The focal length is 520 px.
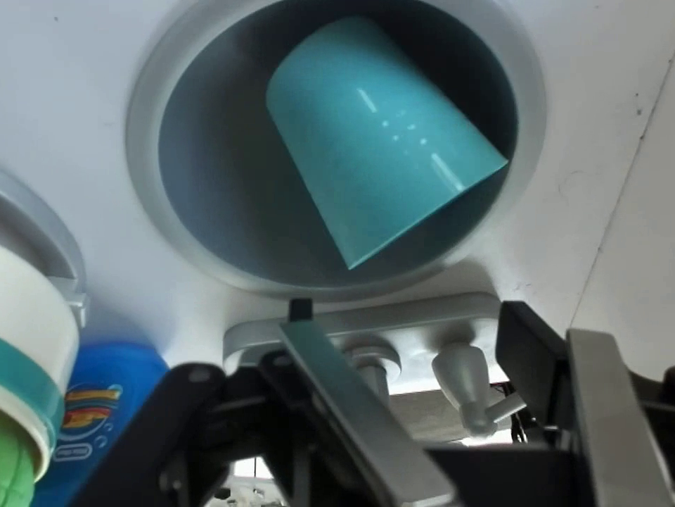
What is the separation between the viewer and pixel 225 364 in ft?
0.918

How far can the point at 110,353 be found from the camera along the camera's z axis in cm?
26.5

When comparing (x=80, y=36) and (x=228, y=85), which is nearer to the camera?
(x=80, y=36)

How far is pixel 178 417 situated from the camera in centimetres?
9.9

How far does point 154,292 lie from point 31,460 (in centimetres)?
9.1

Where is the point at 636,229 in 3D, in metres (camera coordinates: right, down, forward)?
(0.131, -0.011, 0.232)

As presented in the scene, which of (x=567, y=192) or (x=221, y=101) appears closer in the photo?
(x=221, y=101)

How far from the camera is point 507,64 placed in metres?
0.184

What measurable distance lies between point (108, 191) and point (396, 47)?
4.99 inches

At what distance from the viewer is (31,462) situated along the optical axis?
0.623 ft

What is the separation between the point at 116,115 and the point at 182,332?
0.443ft

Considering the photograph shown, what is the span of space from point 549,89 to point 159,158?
15.0cm

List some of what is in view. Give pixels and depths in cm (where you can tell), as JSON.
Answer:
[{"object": "teal cup", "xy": [381, 134]}, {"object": "round sink", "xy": [144, 141], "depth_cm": 19.1}, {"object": "tap handle", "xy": [459, 372], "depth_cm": 27.1}, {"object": "blue bottle", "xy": [105, 394]}]

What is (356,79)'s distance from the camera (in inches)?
6.99

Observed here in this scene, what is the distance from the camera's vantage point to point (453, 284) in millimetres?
272

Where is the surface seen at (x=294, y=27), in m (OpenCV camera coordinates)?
(-0.015, -0.077, 0.175)

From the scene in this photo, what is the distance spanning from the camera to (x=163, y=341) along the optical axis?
286 millimetres

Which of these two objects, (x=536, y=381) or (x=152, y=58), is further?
(x=152, y=58)
